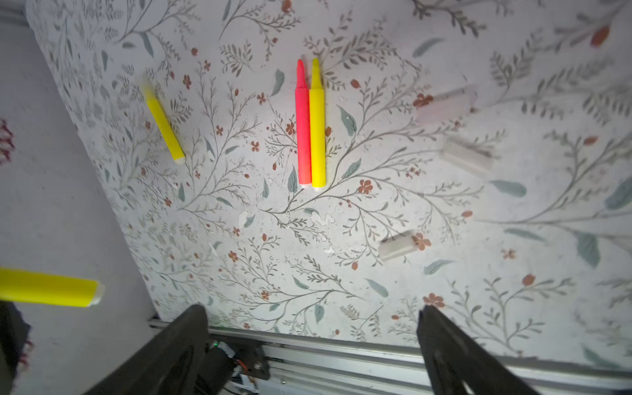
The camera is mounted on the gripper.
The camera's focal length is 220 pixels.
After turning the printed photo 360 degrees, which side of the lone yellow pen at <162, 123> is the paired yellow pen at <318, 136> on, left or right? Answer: right
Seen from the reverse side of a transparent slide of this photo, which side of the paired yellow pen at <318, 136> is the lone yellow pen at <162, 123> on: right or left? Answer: right
